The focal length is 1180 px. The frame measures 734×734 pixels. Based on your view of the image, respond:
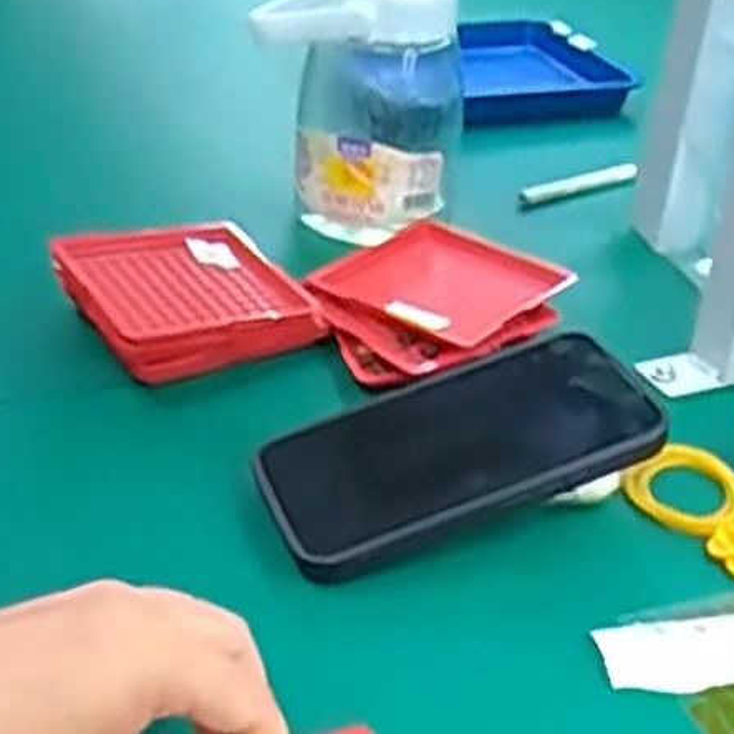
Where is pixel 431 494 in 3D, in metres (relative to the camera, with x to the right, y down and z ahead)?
(0.025, 0.049, 0.454)

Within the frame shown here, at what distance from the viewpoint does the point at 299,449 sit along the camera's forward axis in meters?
0.49

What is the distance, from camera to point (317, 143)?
2.156ft

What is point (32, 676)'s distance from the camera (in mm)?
289

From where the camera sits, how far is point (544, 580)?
18.10 inches

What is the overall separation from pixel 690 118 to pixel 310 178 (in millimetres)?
208

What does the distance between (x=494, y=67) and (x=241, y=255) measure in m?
0.42

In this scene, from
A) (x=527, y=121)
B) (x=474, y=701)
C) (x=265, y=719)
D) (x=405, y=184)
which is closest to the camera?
(x=265, y=719)

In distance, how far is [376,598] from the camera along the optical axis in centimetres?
45.5

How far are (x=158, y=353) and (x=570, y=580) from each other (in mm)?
205

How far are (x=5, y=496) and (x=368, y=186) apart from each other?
0.26 m

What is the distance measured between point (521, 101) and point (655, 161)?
8.59 inches

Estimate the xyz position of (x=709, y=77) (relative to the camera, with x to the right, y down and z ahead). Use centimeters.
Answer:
(17.8, -15.0, 62.8)

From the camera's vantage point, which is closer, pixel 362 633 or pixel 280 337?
pixel 362 633

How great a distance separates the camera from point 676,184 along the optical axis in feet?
2.15

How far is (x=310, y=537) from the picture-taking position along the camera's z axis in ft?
1.47

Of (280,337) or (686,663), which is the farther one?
(280,337)

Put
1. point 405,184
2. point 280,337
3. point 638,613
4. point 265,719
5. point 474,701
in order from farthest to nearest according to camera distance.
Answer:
point 405,184 → point 280,337 → point 638,613 → point 474,701 → point 265,719

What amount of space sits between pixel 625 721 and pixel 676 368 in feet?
0.75

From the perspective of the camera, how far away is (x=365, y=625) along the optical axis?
0.45 m

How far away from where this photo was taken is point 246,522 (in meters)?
0.48

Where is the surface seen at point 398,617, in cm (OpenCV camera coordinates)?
(1.2, 9.5, 44.7)

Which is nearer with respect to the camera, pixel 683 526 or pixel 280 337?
pixel 683 526
